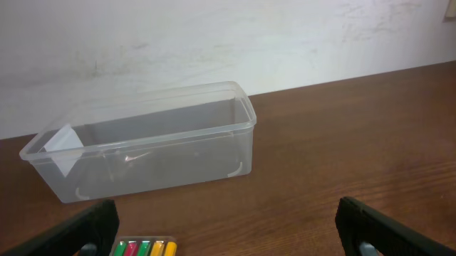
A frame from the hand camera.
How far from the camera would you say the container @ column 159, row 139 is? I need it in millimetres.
about 298 mm
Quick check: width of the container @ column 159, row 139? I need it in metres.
about 0.293 m
